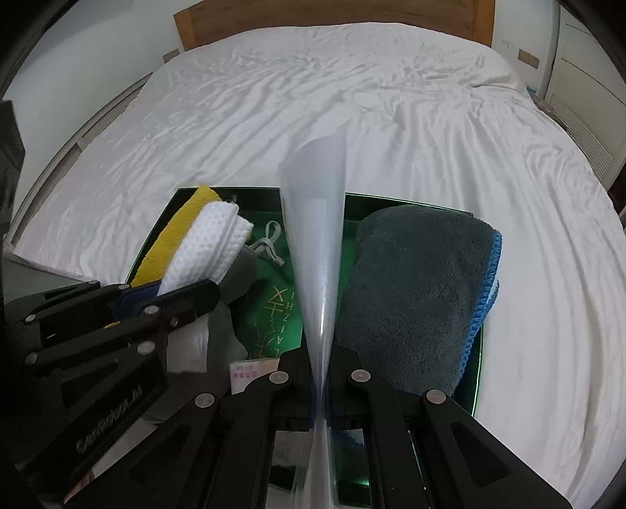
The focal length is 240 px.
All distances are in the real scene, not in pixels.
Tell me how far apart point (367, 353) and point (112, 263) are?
1.008 feet

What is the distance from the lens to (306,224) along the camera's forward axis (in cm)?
11.7

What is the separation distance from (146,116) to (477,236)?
81.5 centimetres

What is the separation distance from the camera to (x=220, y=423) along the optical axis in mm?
60

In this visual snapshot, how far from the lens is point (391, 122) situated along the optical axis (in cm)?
29.1

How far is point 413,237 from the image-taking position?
0.457ft

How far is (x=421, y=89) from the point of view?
380mm

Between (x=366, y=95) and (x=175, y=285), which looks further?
(x=366, y=95)

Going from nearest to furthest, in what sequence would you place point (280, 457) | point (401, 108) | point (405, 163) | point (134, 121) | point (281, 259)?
point (280, 457)
point (281, 259)
point (405, 163)
point (401, 108)
point (134, 121)

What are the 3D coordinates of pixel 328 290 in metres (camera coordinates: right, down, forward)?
(0.005, 0.011, 0.106)

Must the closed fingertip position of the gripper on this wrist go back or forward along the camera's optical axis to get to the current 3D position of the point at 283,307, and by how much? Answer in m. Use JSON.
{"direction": "forward", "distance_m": 0.060}

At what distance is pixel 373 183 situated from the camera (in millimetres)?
230

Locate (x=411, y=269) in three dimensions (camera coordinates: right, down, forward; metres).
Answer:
(0.053, 0.003, 0.130)

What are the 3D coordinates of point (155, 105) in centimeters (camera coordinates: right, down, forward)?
(-52.3, -51.8, 54.2)

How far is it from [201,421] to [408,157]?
0.288 metres

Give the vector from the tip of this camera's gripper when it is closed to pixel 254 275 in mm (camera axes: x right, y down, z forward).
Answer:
(-51, -27, 63)

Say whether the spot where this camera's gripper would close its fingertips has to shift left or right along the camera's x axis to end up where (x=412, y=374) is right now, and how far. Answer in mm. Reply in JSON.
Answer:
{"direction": "right", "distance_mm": 47}

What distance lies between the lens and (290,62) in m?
0.561

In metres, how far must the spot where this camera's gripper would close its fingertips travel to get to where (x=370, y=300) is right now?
0.034

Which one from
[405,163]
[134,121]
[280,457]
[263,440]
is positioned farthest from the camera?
[134,121]

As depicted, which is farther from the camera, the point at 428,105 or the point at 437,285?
the point at 428,105

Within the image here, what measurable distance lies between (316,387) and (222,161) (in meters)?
0.295

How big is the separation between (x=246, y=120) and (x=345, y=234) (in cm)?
28.2

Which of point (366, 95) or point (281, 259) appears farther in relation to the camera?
point (366, 95)

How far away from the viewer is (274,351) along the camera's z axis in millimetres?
172

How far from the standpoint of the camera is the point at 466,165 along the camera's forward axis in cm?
23.1

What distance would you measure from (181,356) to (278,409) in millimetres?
84
